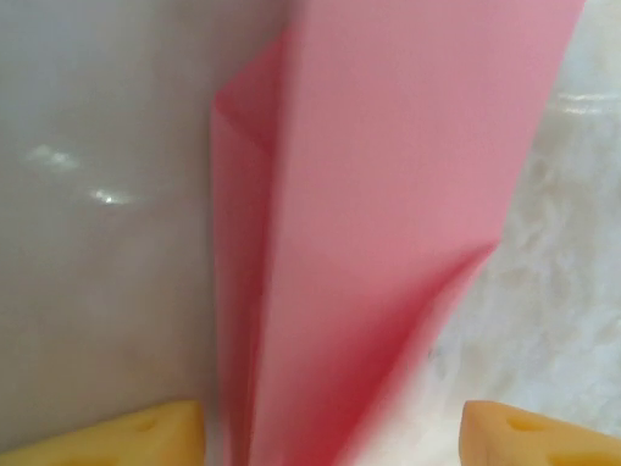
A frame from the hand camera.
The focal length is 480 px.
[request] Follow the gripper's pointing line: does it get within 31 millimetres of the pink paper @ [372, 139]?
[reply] No
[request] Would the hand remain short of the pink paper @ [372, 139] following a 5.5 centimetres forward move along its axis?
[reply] No
